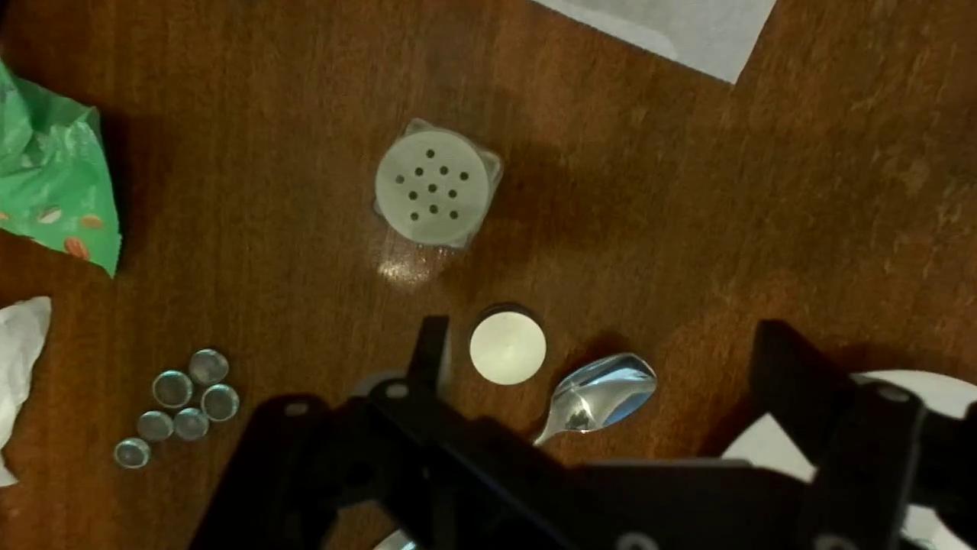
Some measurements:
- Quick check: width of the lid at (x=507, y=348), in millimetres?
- 42mm.
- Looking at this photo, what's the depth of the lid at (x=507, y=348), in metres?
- 0.303m.
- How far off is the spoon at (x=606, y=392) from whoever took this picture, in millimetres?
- 299mm.
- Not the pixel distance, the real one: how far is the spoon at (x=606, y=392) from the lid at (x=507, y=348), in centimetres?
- 5.7cm.
